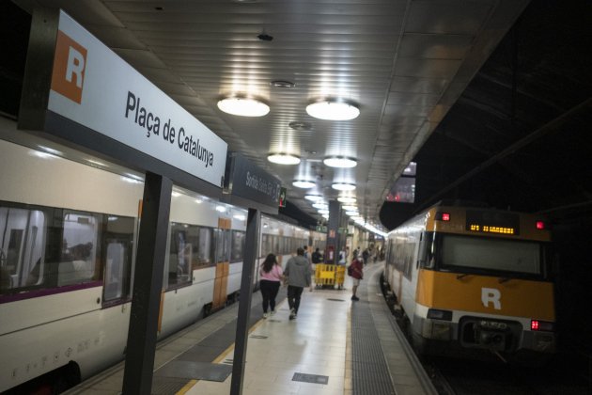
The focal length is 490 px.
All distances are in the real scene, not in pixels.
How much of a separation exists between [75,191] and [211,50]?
2159mm

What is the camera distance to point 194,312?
9523mm

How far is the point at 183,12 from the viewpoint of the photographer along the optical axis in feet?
15.1

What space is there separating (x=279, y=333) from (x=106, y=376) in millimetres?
4097

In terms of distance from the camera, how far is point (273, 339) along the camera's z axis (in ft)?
28.5

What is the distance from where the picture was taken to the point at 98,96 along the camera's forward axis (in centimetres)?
187

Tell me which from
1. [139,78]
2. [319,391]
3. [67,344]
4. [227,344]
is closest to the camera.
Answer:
[139,78]

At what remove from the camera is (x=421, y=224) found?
342 inches

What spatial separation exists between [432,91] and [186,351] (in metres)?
5.25

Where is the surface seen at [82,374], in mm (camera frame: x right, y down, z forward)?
(-2393, 1982, 5445)

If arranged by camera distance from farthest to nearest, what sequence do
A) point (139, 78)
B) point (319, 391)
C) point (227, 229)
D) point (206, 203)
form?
point (227, 229)
point (206, 203)
point (319, 391)
point (139, 78)

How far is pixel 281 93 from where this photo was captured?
7.04 m

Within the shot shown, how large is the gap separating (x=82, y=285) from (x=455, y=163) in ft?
69.4

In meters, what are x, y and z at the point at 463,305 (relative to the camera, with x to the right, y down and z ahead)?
(2.51, 1.61, 7.29)

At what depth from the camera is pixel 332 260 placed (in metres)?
20.7

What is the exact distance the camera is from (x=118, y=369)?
609 centimetres

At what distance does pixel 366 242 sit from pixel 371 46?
7324 centimetres

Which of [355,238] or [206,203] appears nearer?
[206,203]

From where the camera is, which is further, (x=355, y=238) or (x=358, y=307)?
(x=355, y=238)

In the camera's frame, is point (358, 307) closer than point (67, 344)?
No

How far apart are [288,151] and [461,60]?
261 inches

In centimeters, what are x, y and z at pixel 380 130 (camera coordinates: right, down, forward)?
(153, -122, 884)

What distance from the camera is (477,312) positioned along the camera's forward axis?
7.24 metres
